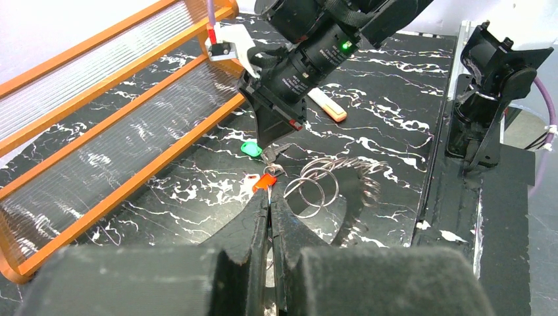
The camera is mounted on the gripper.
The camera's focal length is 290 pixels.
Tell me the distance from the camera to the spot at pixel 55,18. 54.2 centimetres
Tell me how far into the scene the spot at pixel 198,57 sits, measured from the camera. 62.6 centimetres
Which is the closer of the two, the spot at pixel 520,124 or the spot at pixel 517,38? The spot at pixel 517,38
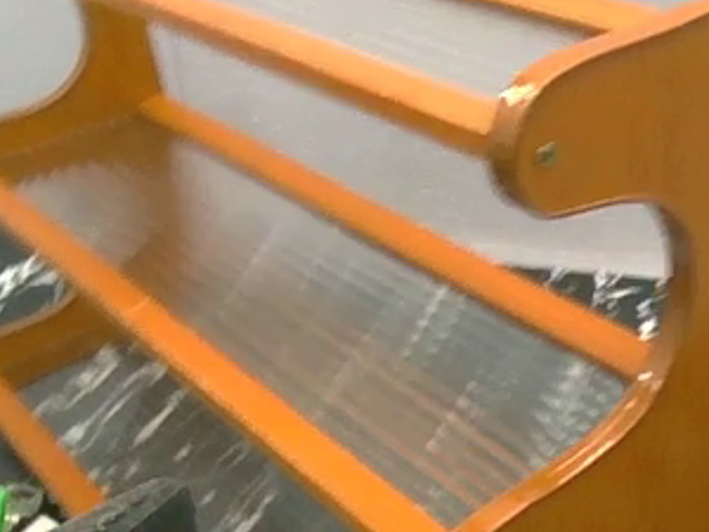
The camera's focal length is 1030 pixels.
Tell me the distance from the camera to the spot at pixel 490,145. 25.9 centimetres
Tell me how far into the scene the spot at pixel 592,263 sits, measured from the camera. 77.0 centimetres
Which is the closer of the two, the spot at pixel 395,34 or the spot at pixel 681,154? The spot at pixel 681,154
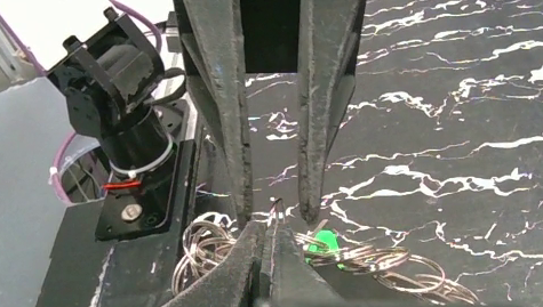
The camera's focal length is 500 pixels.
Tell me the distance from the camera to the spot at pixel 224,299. 8.5 centimetres
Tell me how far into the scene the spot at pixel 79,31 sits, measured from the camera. 40.8 centimetres
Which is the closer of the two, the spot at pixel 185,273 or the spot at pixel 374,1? The spot at pixel 185,273
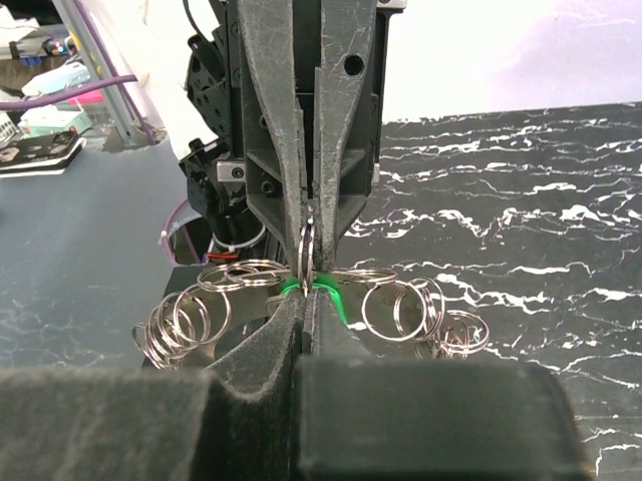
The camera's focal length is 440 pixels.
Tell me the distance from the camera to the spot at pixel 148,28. 38.7 centimetres
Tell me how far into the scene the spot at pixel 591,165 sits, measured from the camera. 57.4 centimetres
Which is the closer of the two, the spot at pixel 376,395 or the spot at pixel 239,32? The spot at pixel 376,395
